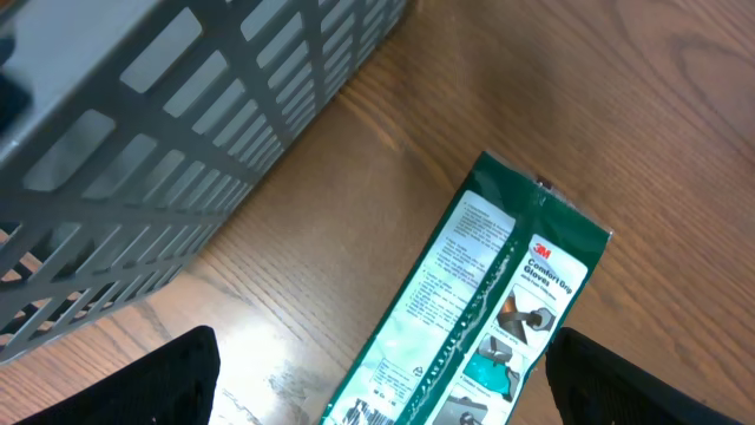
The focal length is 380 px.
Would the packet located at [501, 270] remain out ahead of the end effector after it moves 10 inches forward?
No.
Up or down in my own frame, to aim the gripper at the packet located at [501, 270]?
Down.
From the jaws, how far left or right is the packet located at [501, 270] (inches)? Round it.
4 inches right.
